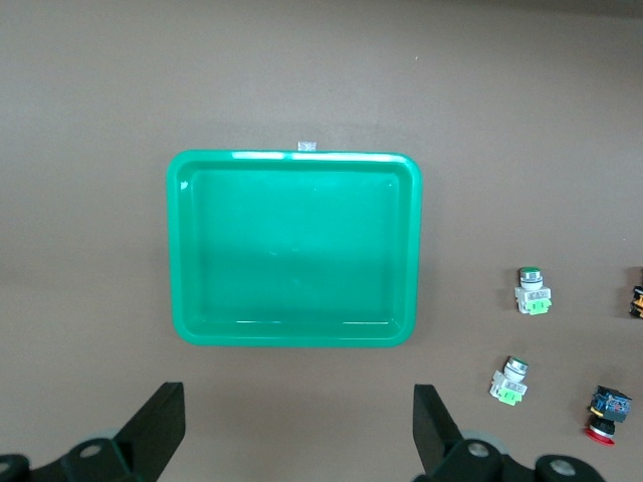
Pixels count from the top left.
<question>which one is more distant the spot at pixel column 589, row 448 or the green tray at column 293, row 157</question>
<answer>The spot at pixel column 589, row 448</answer>
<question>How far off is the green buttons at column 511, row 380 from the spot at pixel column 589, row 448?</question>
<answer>19.6 cm</answer>
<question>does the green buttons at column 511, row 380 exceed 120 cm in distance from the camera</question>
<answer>No</answer>
